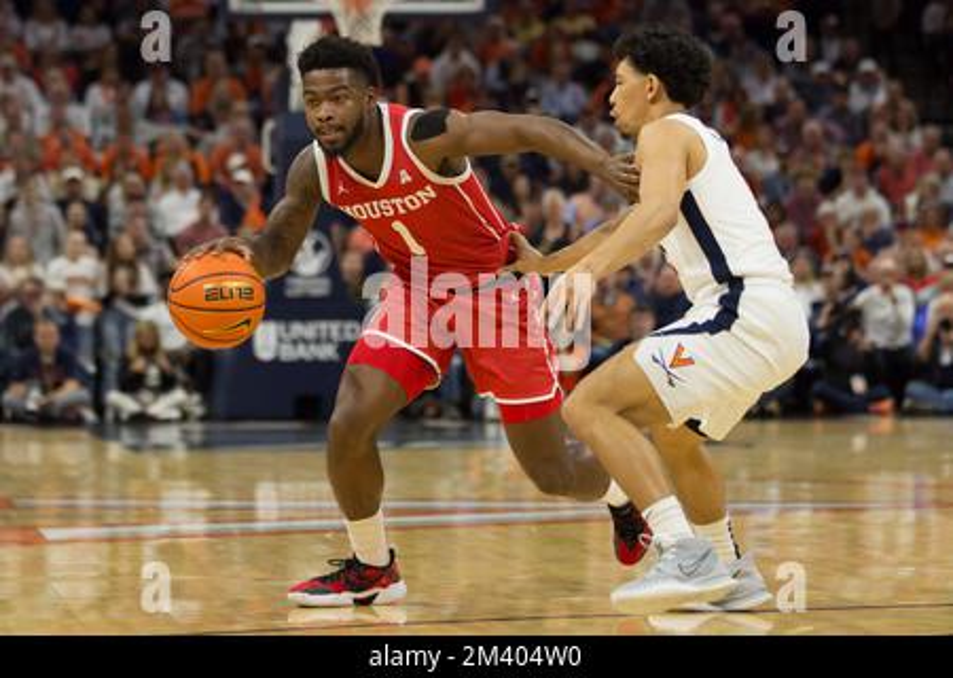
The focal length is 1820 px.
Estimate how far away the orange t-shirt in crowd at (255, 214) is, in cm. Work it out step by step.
Edge pixels: (253, 200), (253, 232)
True size ~ 24.4 cm
Size in the image = 232 - 200 = 32 px
Depth = focal length * true size / size in the image = 1820 * 24.4 / 32 = 1387.8 cm
